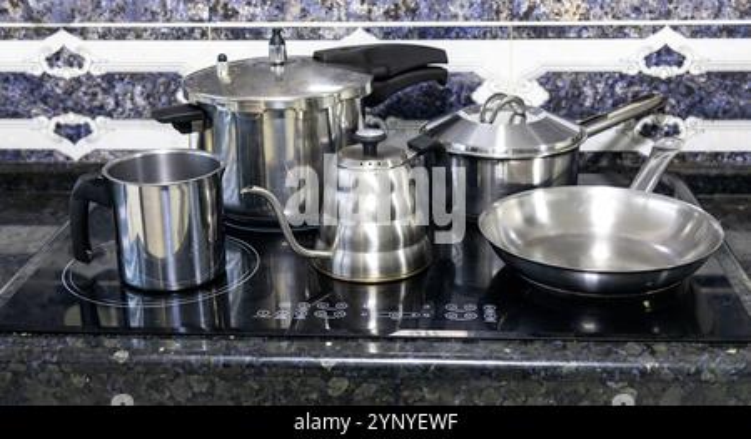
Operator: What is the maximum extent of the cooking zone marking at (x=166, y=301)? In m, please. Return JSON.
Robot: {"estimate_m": 0.23}
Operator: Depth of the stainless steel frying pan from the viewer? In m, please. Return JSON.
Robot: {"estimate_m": 1.76}
